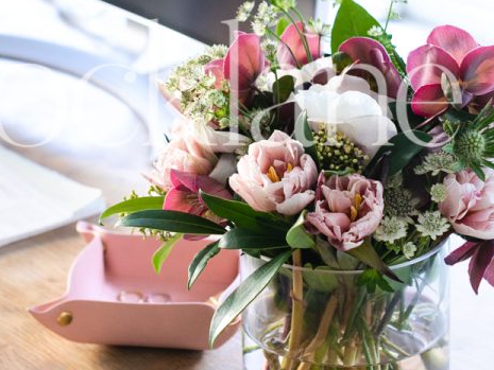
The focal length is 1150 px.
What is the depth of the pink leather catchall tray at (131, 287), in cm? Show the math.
Opposite edges: (29, 311), (208, 338)
Actual span ≈ 15.3 cm
Span in pixels = √((208 − 29)² + (338 − 311)²) = 181 px
Distance = focal length × actual span ÷ span in pixels = 1150 × 15.3 ÷ 181 = 97.2 cm
